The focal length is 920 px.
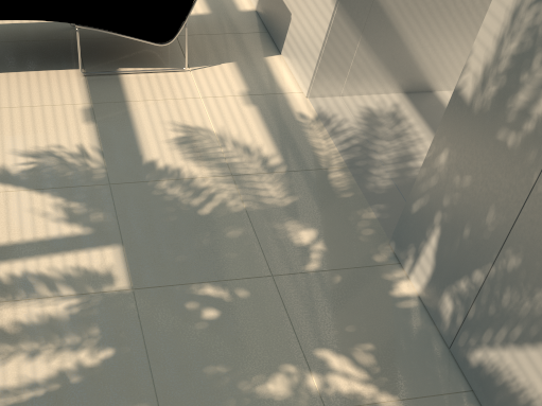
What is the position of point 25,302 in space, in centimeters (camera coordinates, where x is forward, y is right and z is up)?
(512, -136, -55)

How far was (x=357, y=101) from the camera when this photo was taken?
7.44 m

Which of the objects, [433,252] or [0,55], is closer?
[433,252]

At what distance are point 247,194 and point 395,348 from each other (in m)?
1.69

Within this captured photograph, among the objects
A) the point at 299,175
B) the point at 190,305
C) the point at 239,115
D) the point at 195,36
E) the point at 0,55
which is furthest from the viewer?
the point at 195,36

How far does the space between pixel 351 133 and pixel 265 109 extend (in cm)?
69

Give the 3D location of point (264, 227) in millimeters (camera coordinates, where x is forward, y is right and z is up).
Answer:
(5896, -39, -159)

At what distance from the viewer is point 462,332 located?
490cm

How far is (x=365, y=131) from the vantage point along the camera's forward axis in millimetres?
7034

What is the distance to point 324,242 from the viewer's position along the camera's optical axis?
580 cm

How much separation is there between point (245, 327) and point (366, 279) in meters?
0.86

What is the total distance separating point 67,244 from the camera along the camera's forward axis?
5609 millimetres

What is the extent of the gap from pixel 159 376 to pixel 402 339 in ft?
4.46

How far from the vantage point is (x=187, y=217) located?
5929mm

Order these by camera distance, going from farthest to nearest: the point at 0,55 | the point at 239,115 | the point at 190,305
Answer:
the point at 0,55 > the point at 239,115 > the point at 190,305

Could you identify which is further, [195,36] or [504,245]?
[195,36]

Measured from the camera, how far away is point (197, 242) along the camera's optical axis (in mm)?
5711

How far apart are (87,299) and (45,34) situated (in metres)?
3.57

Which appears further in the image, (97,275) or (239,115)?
(239,115)

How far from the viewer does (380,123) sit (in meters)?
7.16

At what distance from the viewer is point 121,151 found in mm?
6571

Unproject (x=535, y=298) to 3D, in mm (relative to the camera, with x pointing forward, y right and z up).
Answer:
(4368, 1252, -450)

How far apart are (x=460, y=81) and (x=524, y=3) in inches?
23.5
